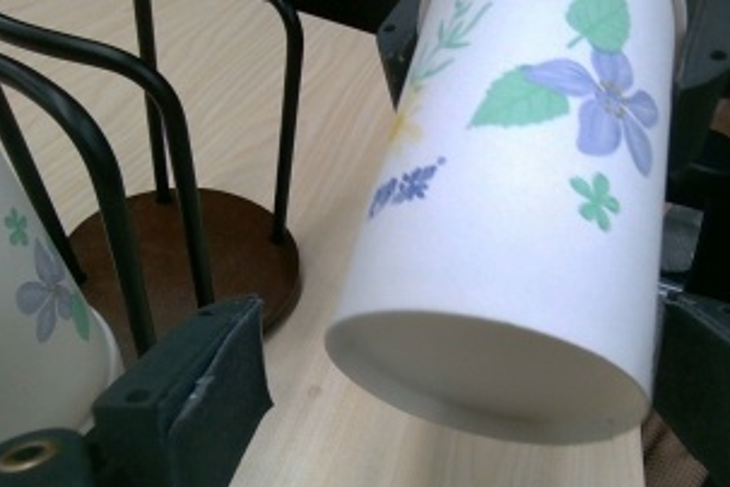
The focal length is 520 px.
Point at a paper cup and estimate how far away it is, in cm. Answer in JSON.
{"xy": [492, 329], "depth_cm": 6.8}
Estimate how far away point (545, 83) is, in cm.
7.8
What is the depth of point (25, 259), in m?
0.110
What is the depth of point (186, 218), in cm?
17.4
